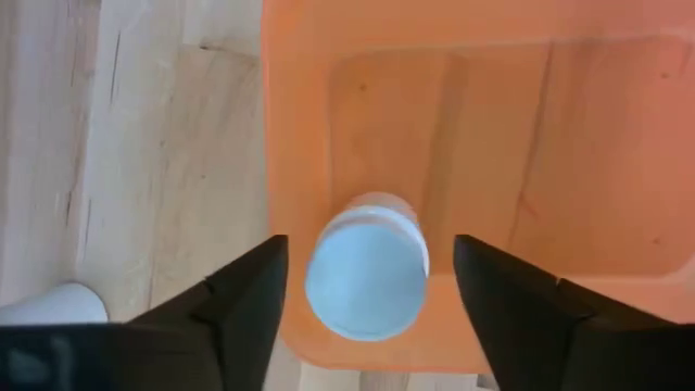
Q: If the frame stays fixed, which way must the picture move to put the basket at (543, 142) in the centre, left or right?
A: left
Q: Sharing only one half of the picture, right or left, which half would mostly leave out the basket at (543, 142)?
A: left
